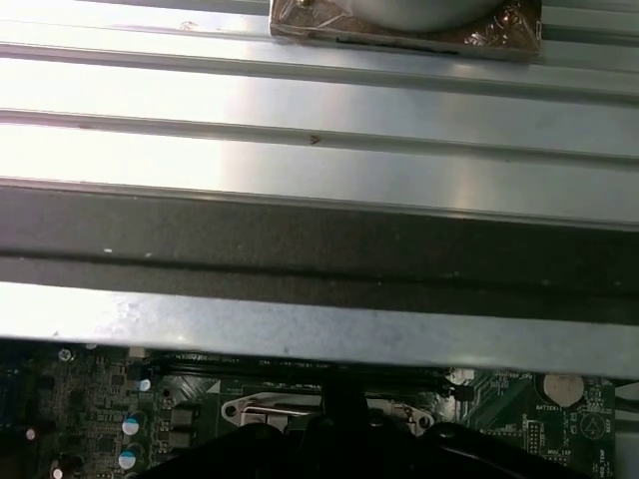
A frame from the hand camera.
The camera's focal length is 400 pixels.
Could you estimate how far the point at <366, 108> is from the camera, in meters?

0.235 m

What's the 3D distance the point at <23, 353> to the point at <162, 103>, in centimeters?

15.0 cm

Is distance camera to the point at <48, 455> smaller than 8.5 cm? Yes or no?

No

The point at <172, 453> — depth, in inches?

7.3 in

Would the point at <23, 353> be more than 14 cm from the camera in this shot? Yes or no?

Yes

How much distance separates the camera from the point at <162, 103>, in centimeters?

23.0 cm

